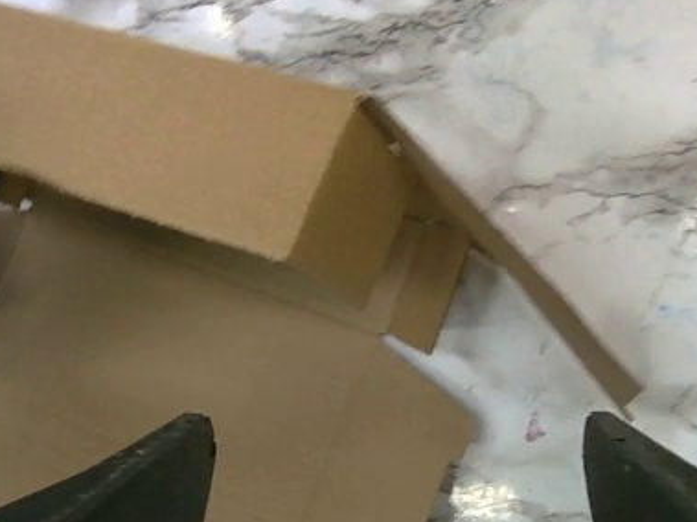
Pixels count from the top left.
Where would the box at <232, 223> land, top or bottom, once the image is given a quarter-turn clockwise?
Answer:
top
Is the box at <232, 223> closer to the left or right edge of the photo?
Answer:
left
